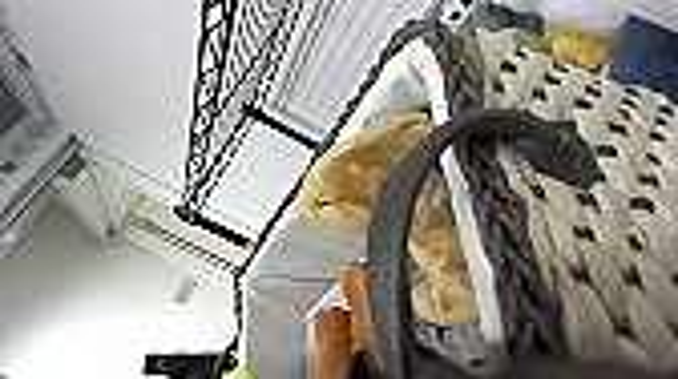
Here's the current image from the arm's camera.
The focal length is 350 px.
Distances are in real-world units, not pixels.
Pixel (66, 82) from pixel (155, 78), distance? No need to be exact.
Answer: Pixel (66, 82) and pixel (155, 78) sit about 0.41 metres from each other.
Pixel (155, 78) farther than pixel (288, 58) by? No need to be exact.
Answer: With pixel (288, 58) set to zero depth, pixel (155, 78) sits at 0.20 metres.
Which is the far one, pixel (490, 78) or pixel (98, 143)?
Answer: Out of pixel (490, 78) and pixel (98, 143), the one further from the camera is pixel (98, 143).
Range to pixel (510, 78)? No need to be exact.
Answer: In camera coordinates, pixel (510, 78) has a depth of 0.15 metres.
How much distance lies between pixel (510, 78) and pixel (288, 58), point to point? No need to be exact.
Answer: The real-world distance between pixel (510, 78) and pixel (288, 58) is approximately 0.74 metres.
What's the range from the camera to pixel (78, 54)? No need to be exact.
Answer: Seen from the camera, pixel (78, 54) lies at a depth of 1.04 metres.
If you stretched a string from pixel (78, 54) straight to pixel (490, 78), how long would it be? No need to be exact.
Answer: Pixel (78, 54) and pixel (490, 78) sit about 1.26 metres from each other.
